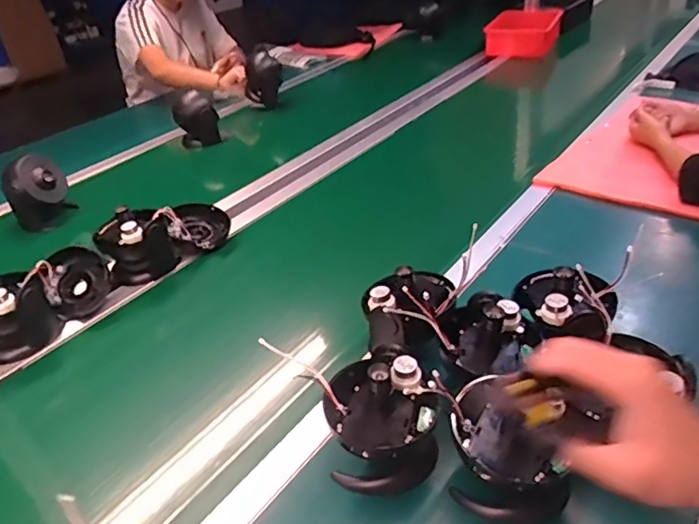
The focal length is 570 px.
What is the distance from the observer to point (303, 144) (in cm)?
182.5

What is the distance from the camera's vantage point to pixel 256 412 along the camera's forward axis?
0.651 metres

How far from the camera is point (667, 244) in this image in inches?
31.73

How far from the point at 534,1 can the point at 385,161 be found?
591 millimetres

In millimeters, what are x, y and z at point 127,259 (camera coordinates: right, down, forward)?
(-361, -3, 925)

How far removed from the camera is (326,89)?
1.781m

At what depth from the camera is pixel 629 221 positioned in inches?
34.59

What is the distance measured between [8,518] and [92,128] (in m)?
1.667

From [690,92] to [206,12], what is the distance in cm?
145.2

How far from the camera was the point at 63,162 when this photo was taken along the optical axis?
2237 millimetres

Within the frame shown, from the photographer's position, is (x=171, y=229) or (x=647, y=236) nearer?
(x=647, y=236)

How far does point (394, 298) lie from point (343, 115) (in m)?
1.338

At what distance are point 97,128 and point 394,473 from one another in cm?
200.1

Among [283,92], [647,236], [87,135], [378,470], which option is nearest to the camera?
[378,470]

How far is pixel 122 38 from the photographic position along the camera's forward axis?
1743 mm

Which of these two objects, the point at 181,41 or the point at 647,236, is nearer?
the point at 647,236

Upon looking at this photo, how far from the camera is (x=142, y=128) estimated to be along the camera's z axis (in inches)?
83.92

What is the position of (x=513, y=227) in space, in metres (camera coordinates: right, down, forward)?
(0.264, -0.056, 0.917)

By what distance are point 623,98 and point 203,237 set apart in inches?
32.65

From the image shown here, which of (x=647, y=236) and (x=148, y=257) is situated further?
(x=148, y=257)

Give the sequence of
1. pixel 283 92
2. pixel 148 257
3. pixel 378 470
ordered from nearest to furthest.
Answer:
1. pixel 378 470
2. pixel 148 257
3. pixel 283 92

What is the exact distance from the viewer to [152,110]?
2.050 m

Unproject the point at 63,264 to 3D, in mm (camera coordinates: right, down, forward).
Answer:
(-451, 3, 898)
